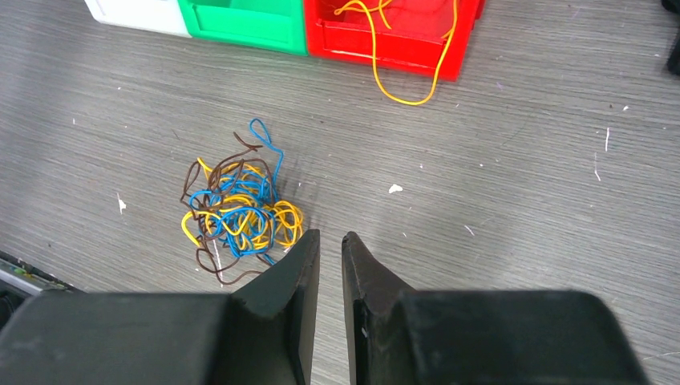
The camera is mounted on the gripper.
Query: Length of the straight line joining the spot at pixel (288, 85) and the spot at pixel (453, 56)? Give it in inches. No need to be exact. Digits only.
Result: 6
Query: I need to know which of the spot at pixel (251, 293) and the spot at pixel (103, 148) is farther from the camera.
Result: spot at pixel (103, 148)
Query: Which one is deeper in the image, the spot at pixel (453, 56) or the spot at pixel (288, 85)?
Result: spot at pixel (288, 85)
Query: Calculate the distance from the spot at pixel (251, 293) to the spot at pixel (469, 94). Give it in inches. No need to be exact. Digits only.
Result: 10
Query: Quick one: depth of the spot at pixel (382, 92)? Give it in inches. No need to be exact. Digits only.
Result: 10
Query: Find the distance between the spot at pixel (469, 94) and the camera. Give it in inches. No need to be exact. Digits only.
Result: 11
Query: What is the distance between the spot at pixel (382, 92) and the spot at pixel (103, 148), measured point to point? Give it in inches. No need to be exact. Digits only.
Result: 12
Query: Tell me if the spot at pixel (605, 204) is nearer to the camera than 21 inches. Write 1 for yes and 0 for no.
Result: 1
